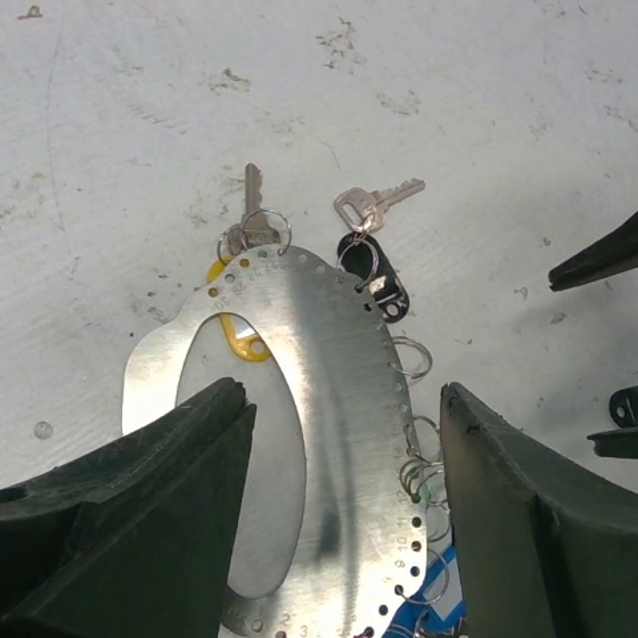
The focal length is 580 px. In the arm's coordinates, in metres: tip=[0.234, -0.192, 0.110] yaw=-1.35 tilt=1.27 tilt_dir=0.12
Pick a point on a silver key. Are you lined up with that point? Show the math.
Silver key: at (370, 205)
Spot straight below the gripper: (276, 449)
Gap right in the image ≈ 0.039 m
Gap up in the image ≈ 0.123 m
Image right, in the arm's axes = (cos(yaw), sin(yaw)) = (cos(-1.35), sin(-1.35)) = (0.219, -0.976)
Image up, in the arm's axes = (-sin(yaw), cos(yaw)) = (0.976, 0.219)
Move = gap right × image right + gap up × image up = 0.039 × (0.219, -0.976) + 0.123 × (0.976, 0.219) = (0.129, -0.011) m
New position = tip + move = (0.234, -0.192) + (0.129, -0.011) = (0.363, -0.203) m
Length of the move = √(0.129² + (-0.011)²) = 0.129 m
Lined up (within 0.02 m)? 0.129 ≥ 0.02, so no
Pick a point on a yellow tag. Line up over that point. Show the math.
Yellow tag: at (249, 346)
Spot straight below the gripper: (276, 449)
Gap right in the image ≈ -0.015 m
Gap up in the image ≈ 0.043 m
Image right, in the arm's axes = (cos(yaw), sin(yaw)) = (cos(-1.35), sin(-1.35)) = (0.219, -0.976)
Image up, in the arm's axes = (-sin(yaw), cos(yaw)) = (0.976, 0.219)
Move = gap right × image right + gap up × image up = -0.015 × (0.219, -0.976) + 0.043 × (0.976, 0.219) = (0.039, 0.024) m
New position = tip + move = (0.234, -0.192) + (0.039, 0.024) = (0.273, -0.168) m
Length of the move = √(0.039² + 0.024²) = 0.046 m
Lined up before the move (within 0.02 m)? 0.046 ≥ 0.02, so no
